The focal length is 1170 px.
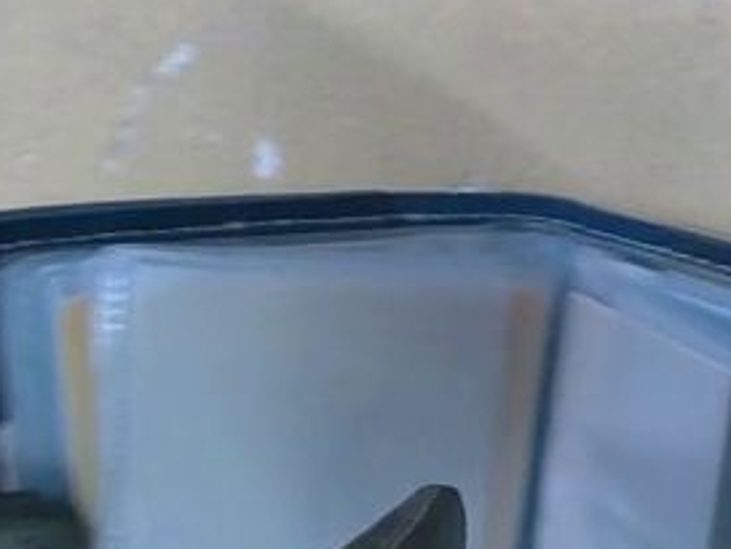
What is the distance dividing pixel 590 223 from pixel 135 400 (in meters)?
0.07

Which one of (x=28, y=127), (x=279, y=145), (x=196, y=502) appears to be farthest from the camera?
(x=28, y=127)

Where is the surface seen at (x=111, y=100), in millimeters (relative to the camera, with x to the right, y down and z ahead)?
(-40, -28, 215)

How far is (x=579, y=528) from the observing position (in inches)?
6.68

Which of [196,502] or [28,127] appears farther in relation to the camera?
[28,127]

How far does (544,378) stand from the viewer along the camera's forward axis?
170 millimetres

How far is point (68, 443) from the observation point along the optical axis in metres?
0.16

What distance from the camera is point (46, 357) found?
15.6cm

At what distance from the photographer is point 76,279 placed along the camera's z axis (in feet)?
0.50

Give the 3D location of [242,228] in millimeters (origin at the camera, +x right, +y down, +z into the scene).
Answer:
(-15, -6, 165)

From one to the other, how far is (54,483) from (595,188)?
0.08 metres

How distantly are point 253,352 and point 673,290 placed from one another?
5.6 centimetres

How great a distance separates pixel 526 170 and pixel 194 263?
4.9 centimetres

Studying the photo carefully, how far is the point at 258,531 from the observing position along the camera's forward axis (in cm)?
16.5

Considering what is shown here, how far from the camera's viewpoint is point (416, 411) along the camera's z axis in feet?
0.55

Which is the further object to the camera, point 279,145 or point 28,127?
point 28,127

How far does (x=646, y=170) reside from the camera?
0.521 ft

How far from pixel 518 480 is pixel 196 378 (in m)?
0.05

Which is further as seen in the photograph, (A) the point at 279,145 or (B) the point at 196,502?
(A) the point at 279,145

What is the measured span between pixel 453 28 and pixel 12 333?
71 mm

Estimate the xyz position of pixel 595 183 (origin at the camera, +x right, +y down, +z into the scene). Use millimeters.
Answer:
(32, -13, 164)

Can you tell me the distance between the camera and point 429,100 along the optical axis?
6.98 inches

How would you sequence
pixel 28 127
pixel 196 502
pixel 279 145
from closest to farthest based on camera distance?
1. pixel 196 502
2. pixel 279 145
3. pixel 28 127
